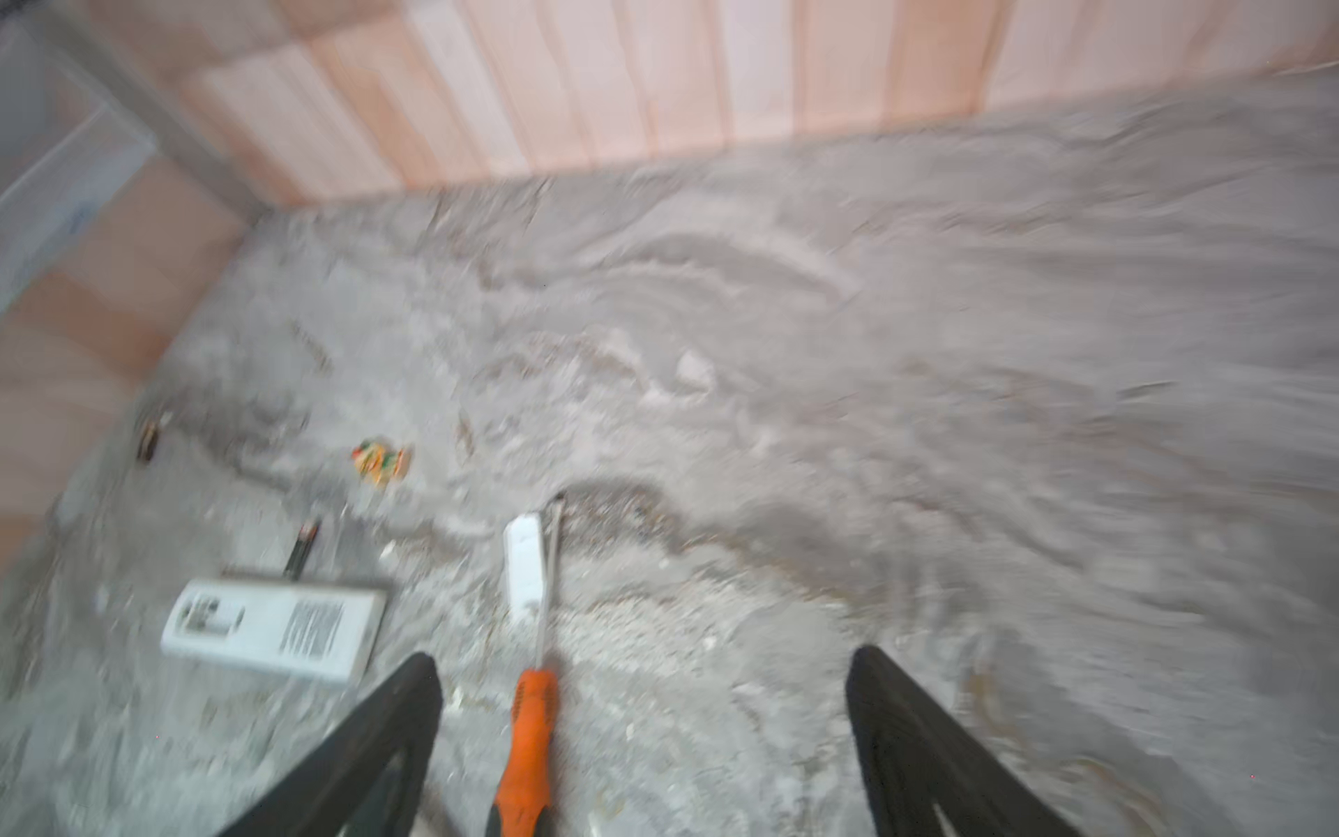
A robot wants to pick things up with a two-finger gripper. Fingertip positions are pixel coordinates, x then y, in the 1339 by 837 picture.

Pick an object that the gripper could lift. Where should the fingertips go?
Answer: [[255, 682], [301, 568]]

